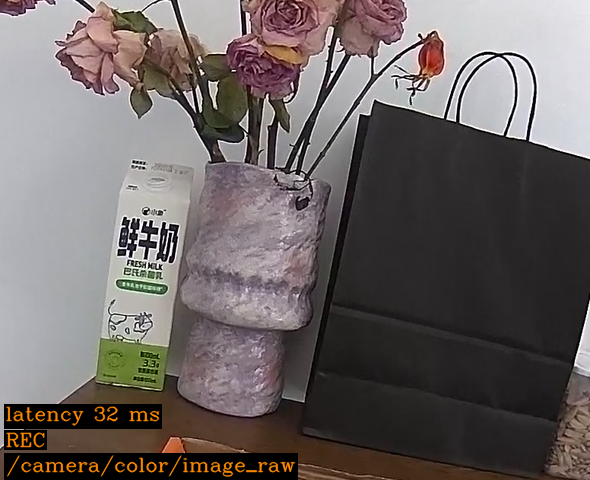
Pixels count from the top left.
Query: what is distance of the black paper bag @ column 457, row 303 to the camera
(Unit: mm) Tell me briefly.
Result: Depth: 518 mm.
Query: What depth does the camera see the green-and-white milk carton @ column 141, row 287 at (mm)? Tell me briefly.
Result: Roughly 546 mm.
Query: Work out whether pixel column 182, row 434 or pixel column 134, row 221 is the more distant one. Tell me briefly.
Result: I'd go with pixel column 134, row 221.
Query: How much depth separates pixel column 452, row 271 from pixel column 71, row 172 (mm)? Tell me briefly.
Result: That's about 126 mm.
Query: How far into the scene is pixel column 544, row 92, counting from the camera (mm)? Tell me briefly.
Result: Estimated at 611 mm.
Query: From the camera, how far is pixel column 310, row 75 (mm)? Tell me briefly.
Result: Pixel column 310, row 75 sits about 584 mm away.
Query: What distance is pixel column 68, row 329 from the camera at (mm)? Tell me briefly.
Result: Its depth is about 651 mm.
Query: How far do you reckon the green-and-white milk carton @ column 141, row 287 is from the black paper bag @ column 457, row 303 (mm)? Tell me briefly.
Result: approx 305 mm
